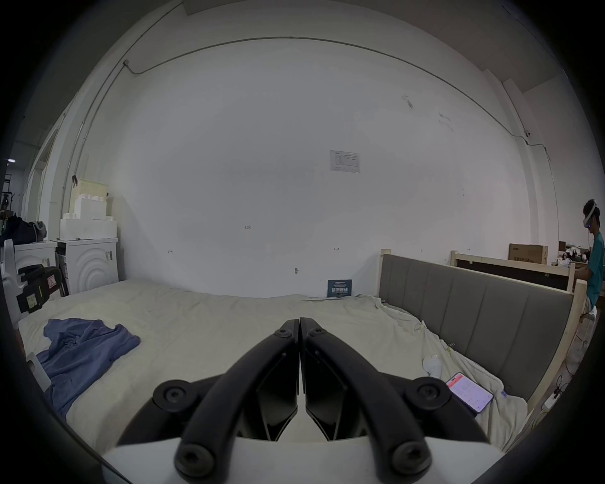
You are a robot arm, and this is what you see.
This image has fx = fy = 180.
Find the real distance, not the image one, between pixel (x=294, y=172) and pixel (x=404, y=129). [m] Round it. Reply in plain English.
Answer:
The real-world distance between pixel (x=294, y=172) and pixel (x=404, y=129) is approximately 1.1m.
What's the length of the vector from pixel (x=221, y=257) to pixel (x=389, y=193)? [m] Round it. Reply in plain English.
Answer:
Between pixel (x=221, y=257) and pixel (x=389, y=193), the distance is 1.3m.
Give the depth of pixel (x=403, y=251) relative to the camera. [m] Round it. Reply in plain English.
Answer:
From the lens, pixel (x=403, y=251) is about 1.3m away.
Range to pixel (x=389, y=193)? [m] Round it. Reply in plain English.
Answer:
Judging by eye, pixel (x=389, y=193) is 1.2m from the camera.
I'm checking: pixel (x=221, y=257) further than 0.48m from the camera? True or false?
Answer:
True
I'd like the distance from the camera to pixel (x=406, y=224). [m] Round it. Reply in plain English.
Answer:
Relative to the camera, pixel (x=406, y=224) sits at a depth of 1.3m.
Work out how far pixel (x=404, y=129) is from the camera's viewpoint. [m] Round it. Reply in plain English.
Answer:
The depth of pixel (x=404, y=129) is 1.2m.
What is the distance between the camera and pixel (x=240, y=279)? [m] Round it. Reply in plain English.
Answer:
The depth at pixel (x=240, y=279) is 1.2m.
